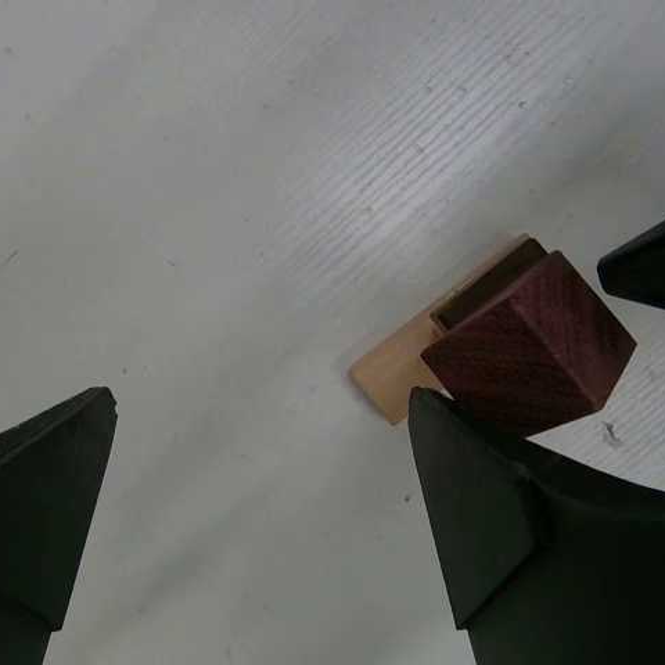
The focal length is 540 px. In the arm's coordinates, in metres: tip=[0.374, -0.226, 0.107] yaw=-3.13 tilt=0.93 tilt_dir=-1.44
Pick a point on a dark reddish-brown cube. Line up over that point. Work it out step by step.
Dark reddish-brown cube: pixel (534, 360)
Spot straight below the gripper: (298, 383)
Error right in the image ≈ 0.064 m
Error up in the image ≈ 0.010 m
Image right, in the arm's axes = (cos(yaw), sin(yaw)) = (cos(-3.13), sin(-3.13)) = (-1.000, -0.012)
Image up, in the arm's axes = (-sin(yaw), cos(yaw)) = (0.012, -1.000)
Move = error right × image right + error up × image up = 0.064 × (-1.000, -0.012) + 0.010 × (0.012, -1.000) = (-0.064, -0.011) m
Goal = tip + move = (0.374, -0.226) + (-0.064, -0.011) = (0.310, -0.237) m
Length of the move = √((-0.064)² + (-0.011)²) = 0.065 m
Already lined up (within 0.02 m)? 0.065 ≥ 0.02, so no
